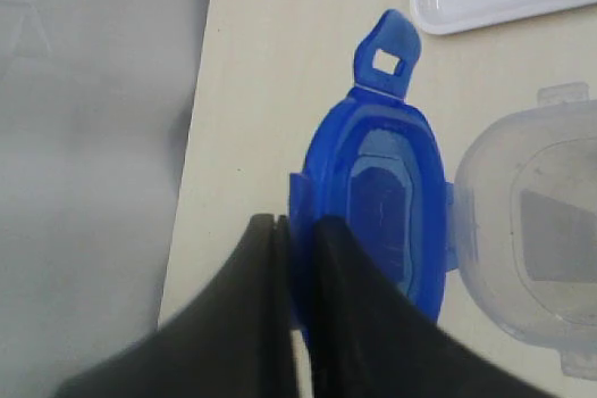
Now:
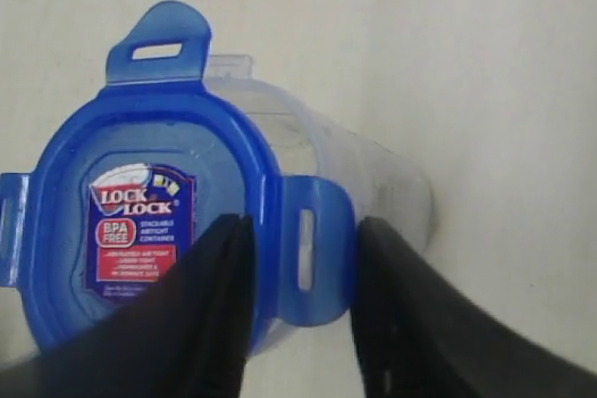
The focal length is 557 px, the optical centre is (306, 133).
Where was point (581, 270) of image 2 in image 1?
out of view
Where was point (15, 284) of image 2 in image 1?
hidden
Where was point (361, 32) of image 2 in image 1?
out of view
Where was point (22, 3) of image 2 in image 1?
[281, 75]
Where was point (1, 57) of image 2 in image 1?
[266, 121]
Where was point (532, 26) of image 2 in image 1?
out of view
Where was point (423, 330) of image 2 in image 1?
on the gripper
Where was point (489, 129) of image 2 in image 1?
out of view
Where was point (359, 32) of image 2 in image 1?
out of view
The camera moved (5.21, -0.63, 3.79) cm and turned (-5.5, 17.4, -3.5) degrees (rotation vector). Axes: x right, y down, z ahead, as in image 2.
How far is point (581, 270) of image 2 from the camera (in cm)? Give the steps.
In image 1: out of view, so can't triangulate
Estimated depth ≈ 25.6 cm
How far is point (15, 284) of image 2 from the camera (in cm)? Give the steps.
In image 1: hidden, so can't triangulate
Estimated depth ≈ 16.4 cm
